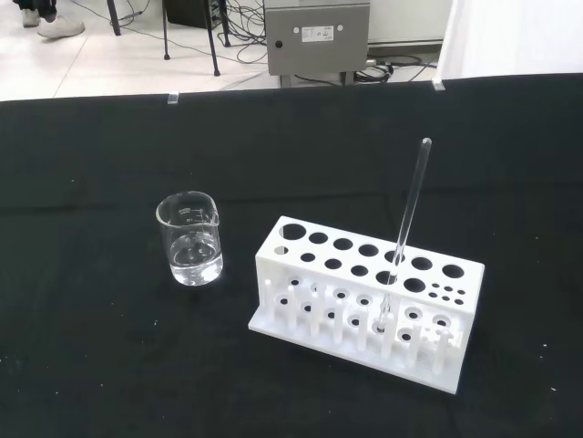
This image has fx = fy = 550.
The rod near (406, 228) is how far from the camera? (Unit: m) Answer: 0.52 metres
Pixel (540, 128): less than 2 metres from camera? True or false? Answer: True
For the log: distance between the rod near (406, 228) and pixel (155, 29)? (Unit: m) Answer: 3.00 metres
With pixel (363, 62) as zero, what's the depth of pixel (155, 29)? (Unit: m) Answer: 0.67 metres
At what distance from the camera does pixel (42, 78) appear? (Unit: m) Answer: 2.74 metres
